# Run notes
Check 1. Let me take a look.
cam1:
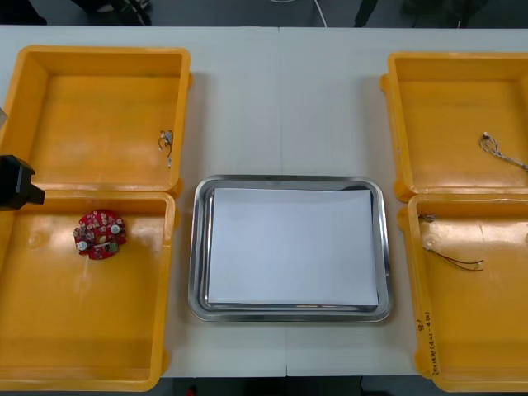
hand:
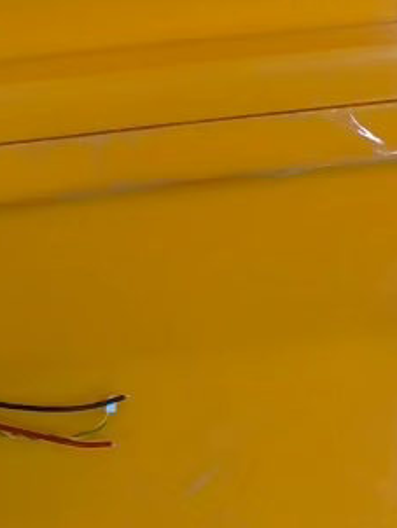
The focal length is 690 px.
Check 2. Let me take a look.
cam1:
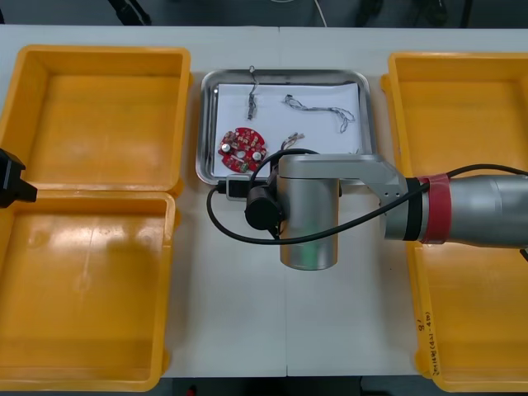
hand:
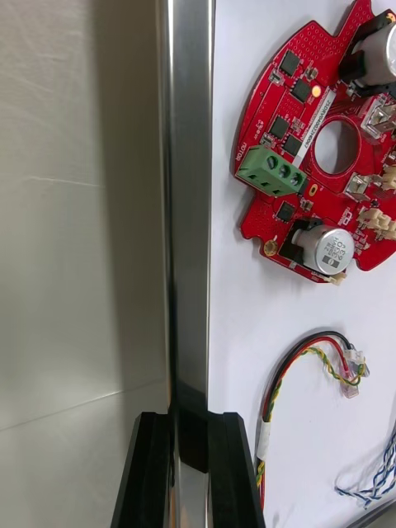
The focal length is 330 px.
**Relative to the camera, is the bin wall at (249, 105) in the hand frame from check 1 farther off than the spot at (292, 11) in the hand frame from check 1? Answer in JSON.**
{"estimate": false}

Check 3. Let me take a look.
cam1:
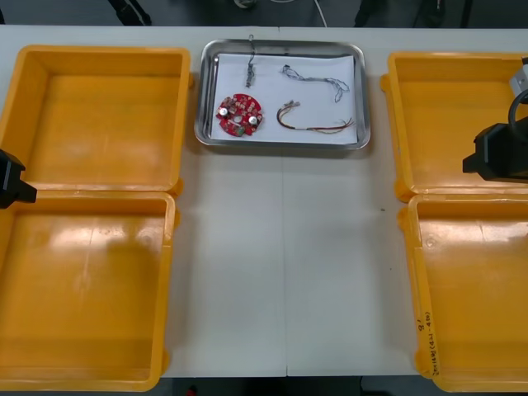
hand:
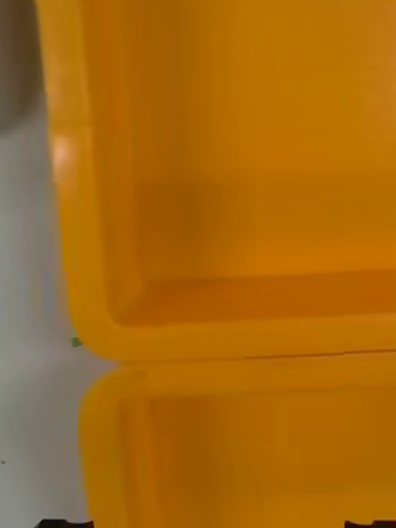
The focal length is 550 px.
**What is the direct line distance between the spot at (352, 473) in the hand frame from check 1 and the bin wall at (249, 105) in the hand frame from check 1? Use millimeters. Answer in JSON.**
{"estimate_mm": 180}

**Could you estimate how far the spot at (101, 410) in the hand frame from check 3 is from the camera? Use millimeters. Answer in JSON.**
{"estimate_mm": 221}

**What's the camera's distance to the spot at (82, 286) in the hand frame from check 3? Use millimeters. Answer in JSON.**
{"estimate_mm": 214}

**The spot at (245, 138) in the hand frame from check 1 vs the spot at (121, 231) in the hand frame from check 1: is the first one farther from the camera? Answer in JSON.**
{"estimate": false}

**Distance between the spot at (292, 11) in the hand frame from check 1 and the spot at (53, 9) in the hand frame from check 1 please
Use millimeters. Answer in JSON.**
{"estimate_mm": 81}

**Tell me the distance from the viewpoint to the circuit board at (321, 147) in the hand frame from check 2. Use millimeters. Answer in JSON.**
{"estimate_mm": 130}

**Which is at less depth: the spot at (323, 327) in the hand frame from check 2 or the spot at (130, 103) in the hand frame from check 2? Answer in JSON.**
{"estimate": "spot at (130, 103) in the hand frame from check 2"}

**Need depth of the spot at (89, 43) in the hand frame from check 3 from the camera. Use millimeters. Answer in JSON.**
{"estimate_mm": 207}

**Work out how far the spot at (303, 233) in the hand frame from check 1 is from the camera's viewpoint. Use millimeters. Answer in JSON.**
{"estimate_mm": 258}

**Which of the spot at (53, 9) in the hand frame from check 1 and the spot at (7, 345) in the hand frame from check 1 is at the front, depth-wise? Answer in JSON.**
{"estimate": "spot at (53, 9) in the hand frame from check 1"}

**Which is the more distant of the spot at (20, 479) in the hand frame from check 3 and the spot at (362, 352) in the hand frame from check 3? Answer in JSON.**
{"estimate": "spot at (20, 479) in the hand frame from check 3"}

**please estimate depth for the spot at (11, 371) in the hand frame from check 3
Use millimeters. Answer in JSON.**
{"estimate_mm": 287}

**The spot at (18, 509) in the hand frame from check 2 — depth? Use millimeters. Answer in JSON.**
{"estimate_mm": 108}

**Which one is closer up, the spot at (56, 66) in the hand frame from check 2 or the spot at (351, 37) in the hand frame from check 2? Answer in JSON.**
{"estimate": "spot at (56, 66) in the hand frame from check 2"}

